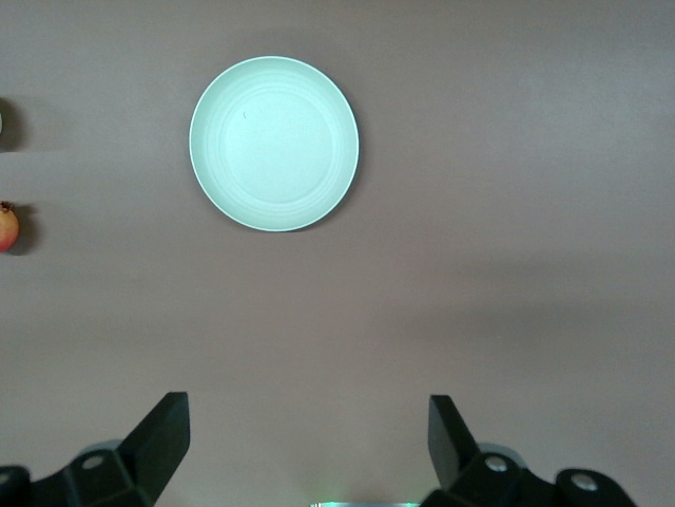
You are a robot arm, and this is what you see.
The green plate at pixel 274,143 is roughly 22.8 centimetres across.
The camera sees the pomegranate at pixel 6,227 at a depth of 55.8 centimetres.
